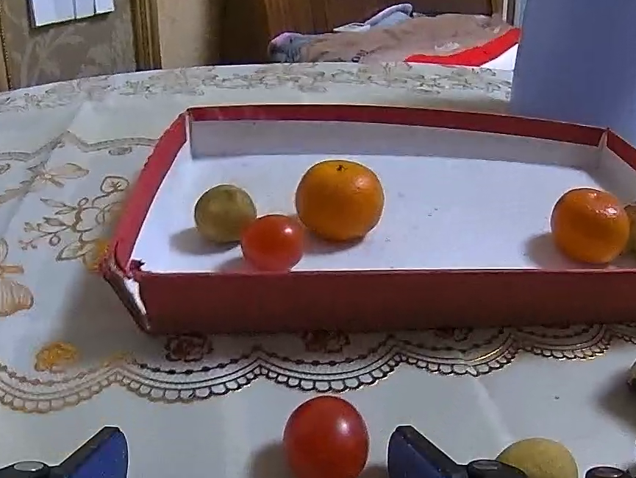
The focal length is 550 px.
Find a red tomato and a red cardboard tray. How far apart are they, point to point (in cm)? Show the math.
Red tomato: pixel (327, 440), depth ≈ 14.7 cm
Red cardboard tray: pixel (462, 248), depth ≈ 26.2 cm
Difference in the image plane ≈ 10.5 cm
Depth difference = 26.2 - 14.7 = 11.5 cm
Straight-line distance = √(difference in the image plane² + depth difference²) = √(10.5² + 11.5²) = 15.6 cm
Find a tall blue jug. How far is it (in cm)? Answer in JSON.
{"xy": [596, 62], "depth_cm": 37.0}
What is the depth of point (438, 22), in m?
1.47
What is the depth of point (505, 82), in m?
0.58
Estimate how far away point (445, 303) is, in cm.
20.0
